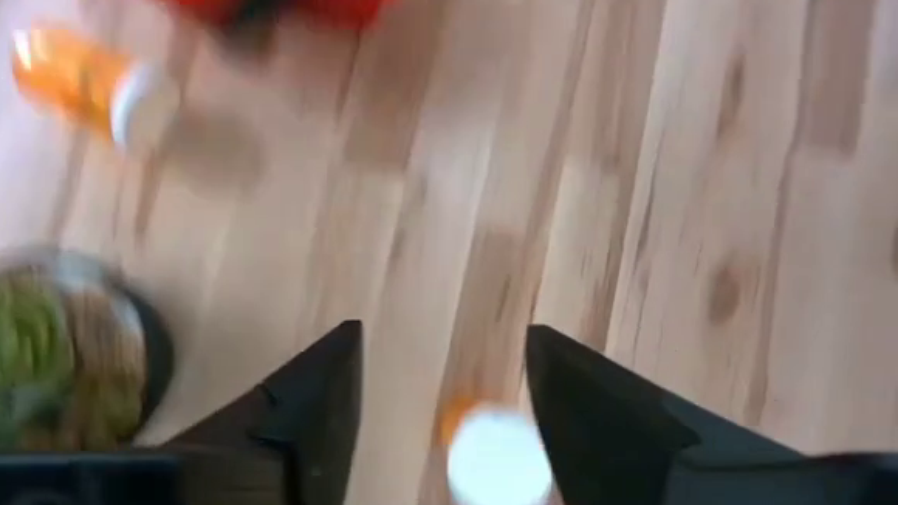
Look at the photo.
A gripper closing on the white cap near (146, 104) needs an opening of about 3.4 cm.
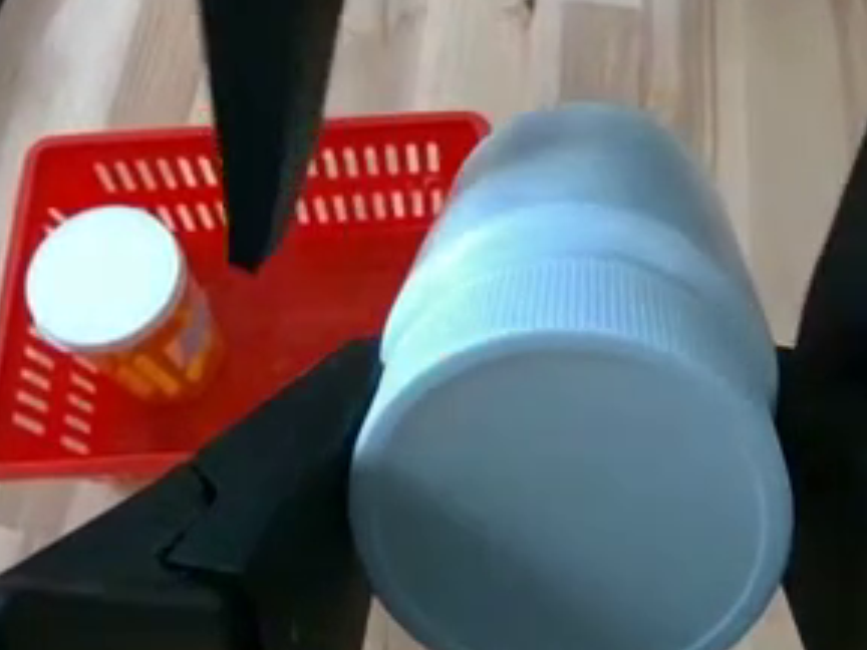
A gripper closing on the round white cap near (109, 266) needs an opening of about 4.5 cm.
